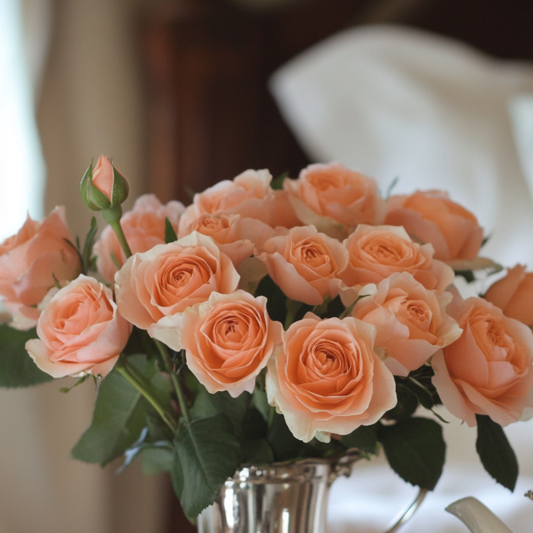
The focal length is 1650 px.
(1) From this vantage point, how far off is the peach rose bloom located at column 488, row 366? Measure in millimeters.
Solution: 865
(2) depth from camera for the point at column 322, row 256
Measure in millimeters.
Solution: 870
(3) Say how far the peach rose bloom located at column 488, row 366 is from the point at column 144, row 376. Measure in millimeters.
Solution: 210
